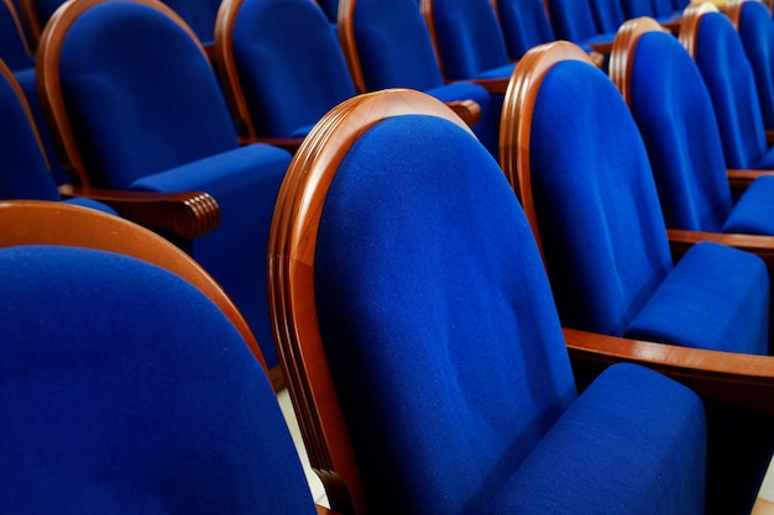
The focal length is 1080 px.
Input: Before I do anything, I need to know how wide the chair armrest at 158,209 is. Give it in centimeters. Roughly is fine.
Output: Roughly 7 cm.
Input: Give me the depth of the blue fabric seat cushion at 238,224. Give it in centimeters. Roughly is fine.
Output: Roughly 240 cm.
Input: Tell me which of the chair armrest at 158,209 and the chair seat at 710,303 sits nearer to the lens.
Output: The chair seat.
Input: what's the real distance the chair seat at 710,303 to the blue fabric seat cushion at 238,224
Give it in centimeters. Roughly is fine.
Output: Roughly 105 cm.
